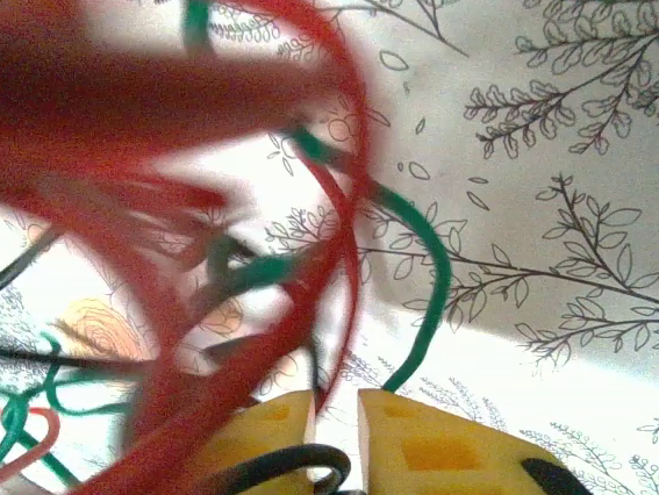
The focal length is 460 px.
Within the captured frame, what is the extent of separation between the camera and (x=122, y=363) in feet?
0.538

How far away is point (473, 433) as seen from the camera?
71mm

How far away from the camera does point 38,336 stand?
0.582ft

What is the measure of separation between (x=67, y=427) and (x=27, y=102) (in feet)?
0.463

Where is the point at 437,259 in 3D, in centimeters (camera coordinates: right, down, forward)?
(2.5, 0.3, 10.5)

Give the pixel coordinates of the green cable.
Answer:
(442, 275)

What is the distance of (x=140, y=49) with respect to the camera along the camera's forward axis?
0.113 metres

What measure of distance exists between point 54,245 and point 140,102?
2.75 inches

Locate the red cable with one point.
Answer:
(346,226)

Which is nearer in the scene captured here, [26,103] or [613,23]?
[613,23]

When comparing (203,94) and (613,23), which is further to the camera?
(203,94)

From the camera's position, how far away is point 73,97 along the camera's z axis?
0.387ft

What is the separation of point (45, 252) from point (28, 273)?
0.63 inches

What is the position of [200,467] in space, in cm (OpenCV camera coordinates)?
(-1.8, 3.1, 6.4)

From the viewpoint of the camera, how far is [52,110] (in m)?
0.120

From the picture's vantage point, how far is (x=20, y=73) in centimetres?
11.9

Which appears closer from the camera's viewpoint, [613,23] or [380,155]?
[613,23]

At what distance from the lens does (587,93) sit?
0.269 ft

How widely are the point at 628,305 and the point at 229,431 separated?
0.270 ft
